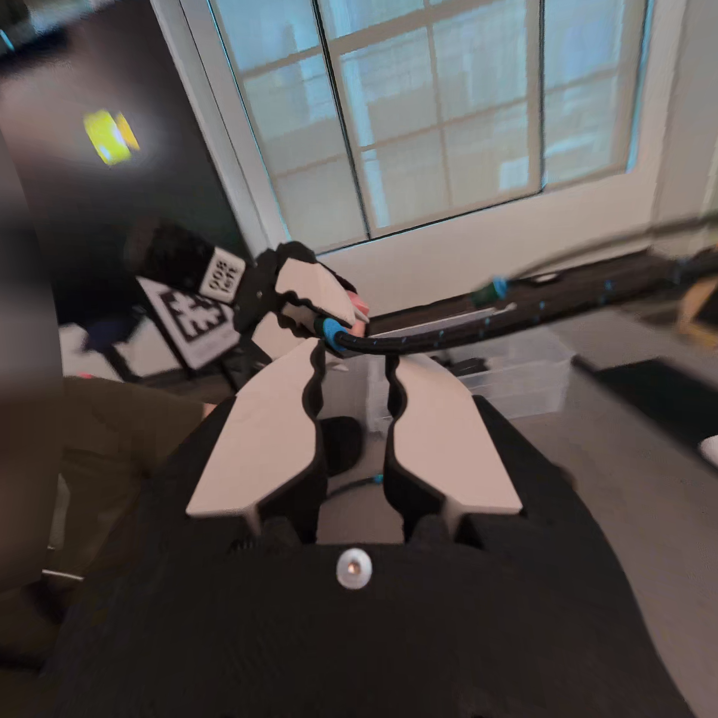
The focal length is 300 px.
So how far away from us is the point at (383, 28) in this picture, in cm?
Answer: Looks like 217.0 cm.
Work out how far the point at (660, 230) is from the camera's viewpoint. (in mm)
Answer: Around 2584 mm.
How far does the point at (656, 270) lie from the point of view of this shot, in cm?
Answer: I'd say 7.1 cm.
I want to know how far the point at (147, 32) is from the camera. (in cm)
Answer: About 103.4 cm from the camera.
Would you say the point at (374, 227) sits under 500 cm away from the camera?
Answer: Yes
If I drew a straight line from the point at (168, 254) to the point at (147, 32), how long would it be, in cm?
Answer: About 145.9 cm, straight-line.
